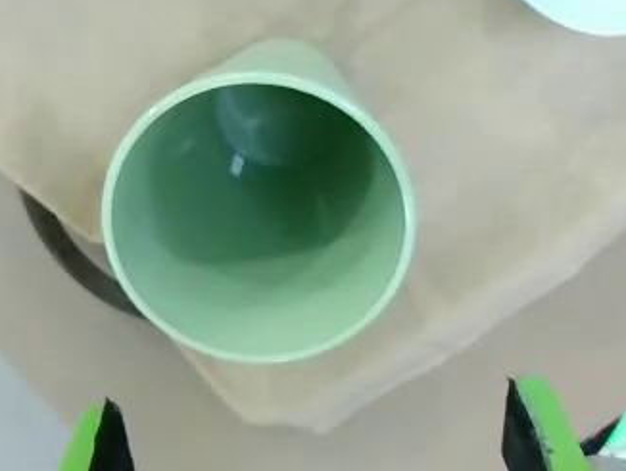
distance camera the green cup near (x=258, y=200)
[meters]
From the lens, the green cup near (x=258, y=200) is about 0.311 meters away.
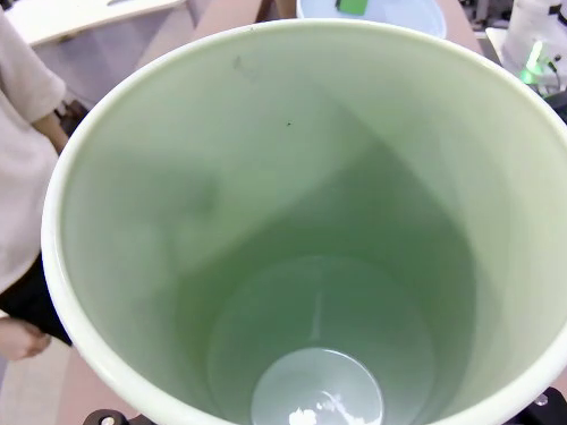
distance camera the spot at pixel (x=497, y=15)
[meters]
From the lens, the spot at pixel (x=497, y=15) is about 2.184 meters away.
